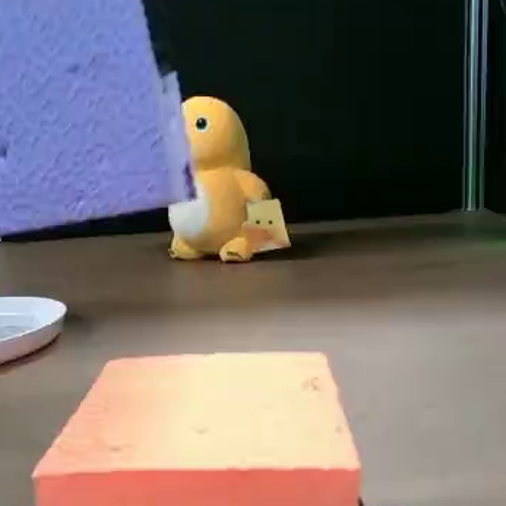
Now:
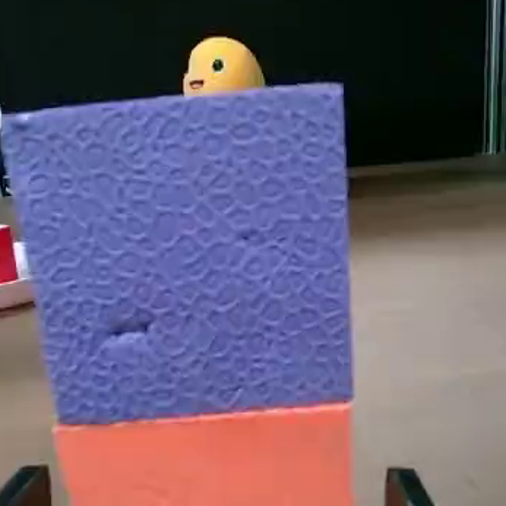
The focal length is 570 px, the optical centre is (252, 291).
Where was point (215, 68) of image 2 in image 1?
[199, 126]
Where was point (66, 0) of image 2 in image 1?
hidden
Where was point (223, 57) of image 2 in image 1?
[206, 116]
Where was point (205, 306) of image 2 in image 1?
moved
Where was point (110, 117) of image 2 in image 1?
moved
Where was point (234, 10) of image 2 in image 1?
[221, 67]
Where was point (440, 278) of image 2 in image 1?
[414, 350]
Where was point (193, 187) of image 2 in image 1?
moved
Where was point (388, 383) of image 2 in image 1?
hidden
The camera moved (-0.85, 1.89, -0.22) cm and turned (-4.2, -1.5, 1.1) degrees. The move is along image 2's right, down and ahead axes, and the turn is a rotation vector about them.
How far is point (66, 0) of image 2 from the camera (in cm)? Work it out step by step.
Match in image 1: hidden, so can't triangulate
Estimated depth ≈ 116.6 cm
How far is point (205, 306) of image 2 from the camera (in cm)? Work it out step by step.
Match in image 1: it moved, so can't triangulate
Estimated depth ≈ 10.5 cm
